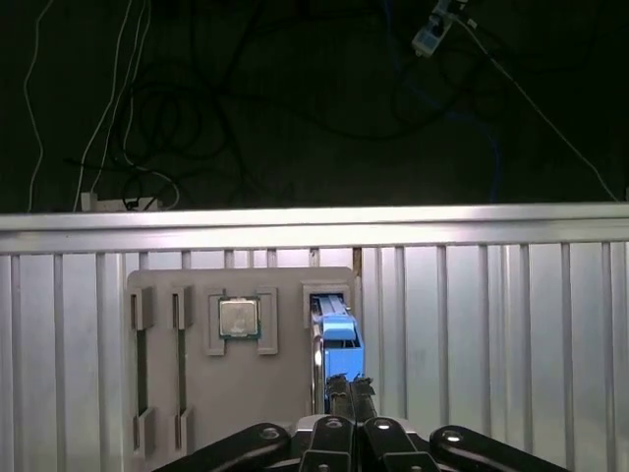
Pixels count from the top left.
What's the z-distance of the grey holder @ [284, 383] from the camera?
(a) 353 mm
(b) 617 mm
(a)
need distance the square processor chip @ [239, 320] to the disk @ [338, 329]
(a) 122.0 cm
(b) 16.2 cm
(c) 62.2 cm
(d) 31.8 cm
(b)
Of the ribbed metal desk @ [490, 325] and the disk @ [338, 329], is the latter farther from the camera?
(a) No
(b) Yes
(a)
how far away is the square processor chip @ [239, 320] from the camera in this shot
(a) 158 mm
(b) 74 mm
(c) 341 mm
(c)
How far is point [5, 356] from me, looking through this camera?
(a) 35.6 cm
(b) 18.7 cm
(a)
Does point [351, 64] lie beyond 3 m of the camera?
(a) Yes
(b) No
(b)
